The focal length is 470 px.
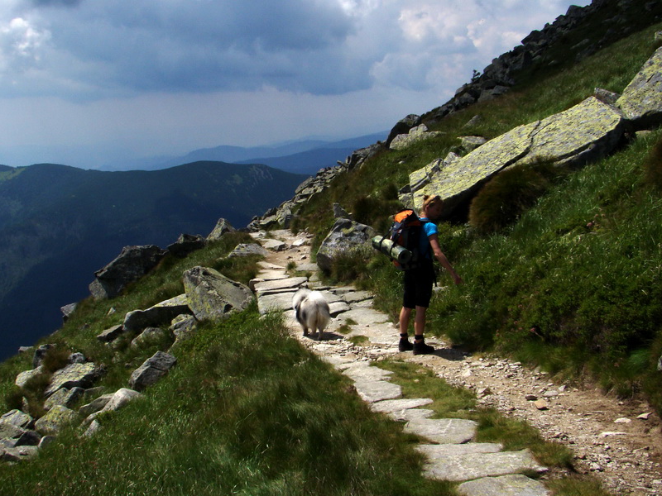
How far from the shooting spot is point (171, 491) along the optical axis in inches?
163

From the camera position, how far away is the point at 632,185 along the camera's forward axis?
7.99 m

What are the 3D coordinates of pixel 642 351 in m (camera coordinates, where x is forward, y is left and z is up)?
(5.21, -3.40, -1.14)

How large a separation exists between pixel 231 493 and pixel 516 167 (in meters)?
9.92

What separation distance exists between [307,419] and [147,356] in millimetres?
9488

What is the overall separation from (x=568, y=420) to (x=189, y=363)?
6.92 meters

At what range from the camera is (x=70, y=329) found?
2202cm

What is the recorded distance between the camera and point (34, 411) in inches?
494

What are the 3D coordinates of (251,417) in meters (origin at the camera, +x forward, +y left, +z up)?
(5.24, 0.89, -1.91)

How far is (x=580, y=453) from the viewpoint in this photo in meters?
4.21

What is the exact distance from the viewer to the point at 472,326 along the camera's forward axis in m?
7.92

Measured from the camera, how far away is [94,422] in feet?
26.0

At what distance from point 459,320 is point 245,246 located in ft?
42.7

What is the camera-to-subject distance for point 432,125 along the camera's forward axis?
3198 centimetres

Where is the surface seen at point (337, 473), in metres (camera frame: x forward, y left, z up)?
(3.94, -0.05, -1.90)

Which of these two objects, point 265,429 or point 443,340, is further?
point 443,340

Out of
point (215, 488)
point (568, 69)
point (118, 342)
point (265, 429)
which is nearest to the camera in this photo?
point (215, 488)

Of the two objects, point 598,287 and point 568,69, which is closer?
point 598,287

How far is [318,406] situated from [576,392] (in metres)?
3.06

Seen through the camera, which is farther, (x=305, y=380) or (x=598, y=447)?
(x=305, y=380)

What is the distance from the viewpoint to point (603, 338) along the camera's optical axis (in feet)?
18.6

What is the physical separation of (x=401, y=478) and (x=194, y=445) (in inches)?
93.6

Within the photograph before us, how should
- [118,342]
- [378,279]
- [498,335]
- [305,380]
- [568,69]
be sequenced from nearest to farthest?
[305,380], [498,335], [378,279], [118,342], [568,69]
